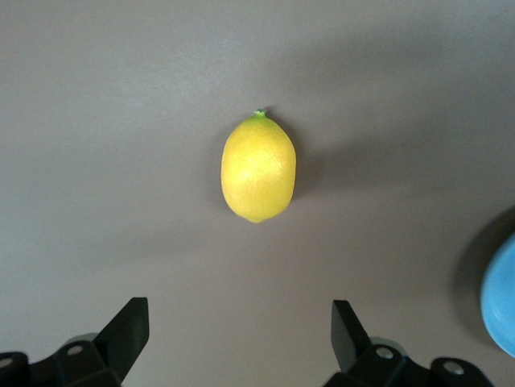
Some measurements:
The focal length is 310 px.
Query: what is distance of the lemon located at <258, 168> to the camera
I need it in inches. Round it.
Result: The camera is 9 in from the lemon located at <258, 168>.
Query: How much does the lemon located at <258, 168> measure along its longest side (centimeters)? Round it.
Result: Roughly 9 cm at its longest.
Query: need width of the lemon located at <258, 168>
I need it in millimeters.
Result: I'd put it at 60 mm.
